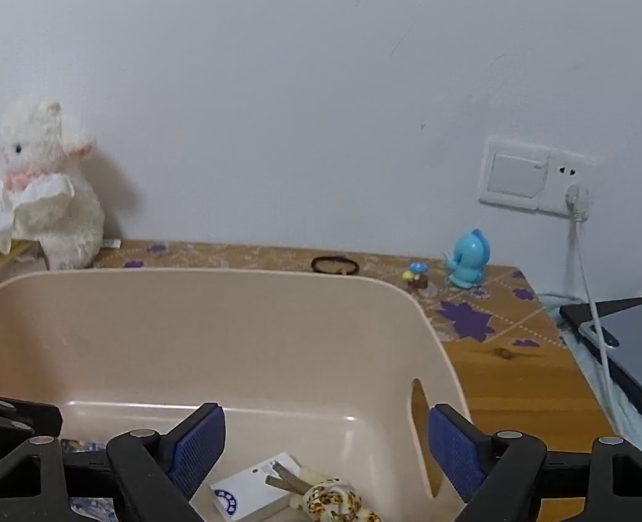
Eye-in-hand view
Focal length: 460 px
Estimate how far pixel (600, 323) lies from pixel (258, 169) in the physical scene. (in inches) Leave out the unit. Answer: 18.3
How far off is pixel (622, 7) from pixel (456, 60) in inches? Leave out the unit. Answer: 10.1
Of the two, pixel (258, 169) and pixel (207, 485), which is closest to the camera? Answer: pixel (207, 485)
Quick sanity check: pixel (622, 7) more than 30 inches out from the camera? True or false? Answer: false
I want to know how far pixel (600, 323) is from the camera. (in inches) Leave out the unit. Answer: 19.1
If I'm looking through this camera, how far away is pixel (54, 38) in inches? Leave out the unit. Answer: 19.7
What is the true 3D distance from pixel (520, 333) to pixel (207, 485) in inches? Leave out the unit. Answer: 13.8
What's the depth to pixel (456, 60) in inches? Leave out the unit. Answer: 19.9
